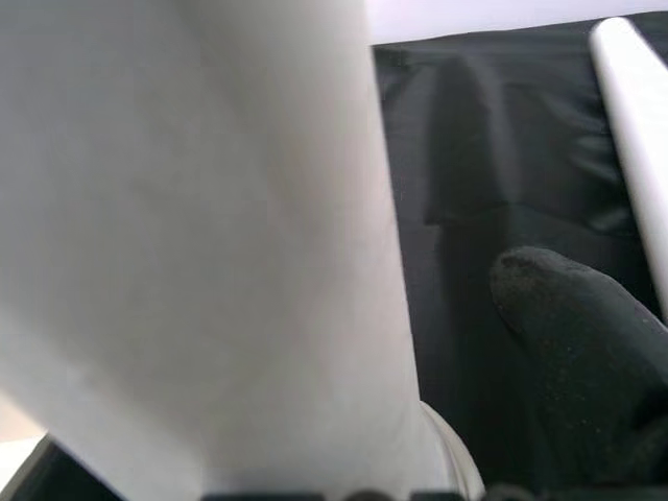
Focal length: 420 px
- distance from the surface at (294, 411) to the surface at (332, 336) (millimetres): 14
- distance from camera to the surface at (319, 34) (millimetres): 81
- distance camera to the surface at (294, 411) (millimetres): 69
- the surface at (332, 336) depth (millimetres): 69
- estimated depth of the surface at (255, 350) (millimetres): 62
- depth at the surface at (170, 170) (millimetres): 53
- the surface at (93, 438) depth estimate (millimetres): 62
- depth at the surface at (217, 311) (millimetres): 58
